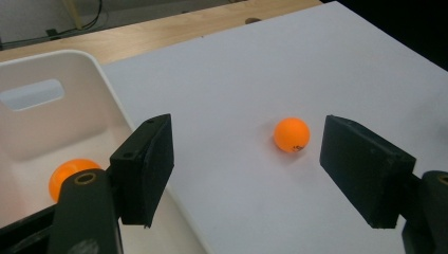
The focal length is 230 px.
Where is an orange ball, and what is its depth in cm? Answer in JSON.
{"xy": [292, 131], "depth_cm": 25.2}
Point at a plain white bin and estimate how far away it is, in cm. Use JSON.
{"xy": [64, 123], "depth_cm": 21.5}
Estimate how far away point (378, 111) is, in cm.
35.2
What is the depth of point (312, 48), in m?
0.419
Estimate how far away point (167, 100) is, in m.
0.291
